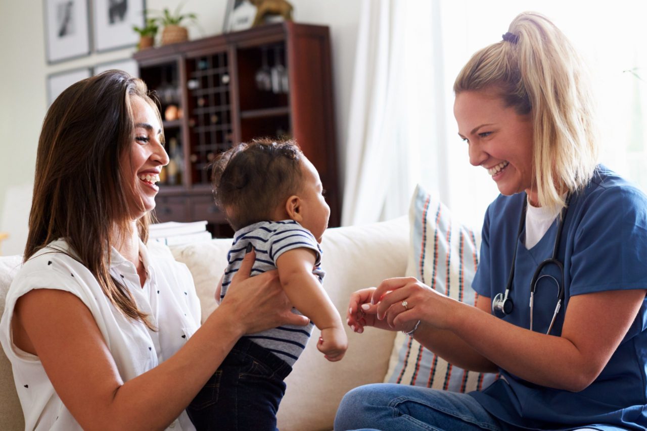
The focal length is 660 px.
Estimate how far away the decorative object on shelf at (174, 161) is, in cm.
458.2
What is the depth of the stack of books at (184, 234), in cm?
210.2
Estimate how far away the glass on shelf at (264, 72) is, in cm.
407.4
